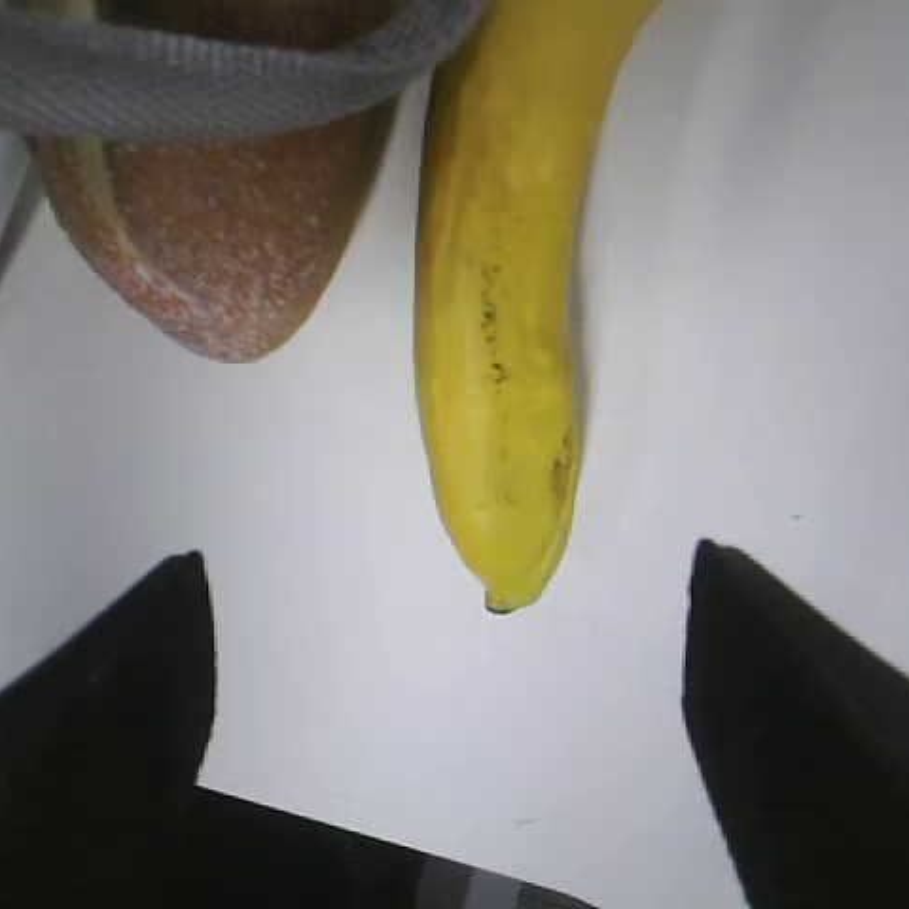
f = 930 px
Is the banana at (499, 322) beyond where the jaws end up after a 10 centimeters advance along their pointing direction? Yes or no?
no
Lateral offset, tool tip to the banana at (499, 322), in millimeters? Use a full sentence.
The side-to-side move that centers the gripper on the banana at (499, 322) is 13 millimeters right.
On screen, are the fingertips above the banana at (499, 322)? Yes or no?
No.
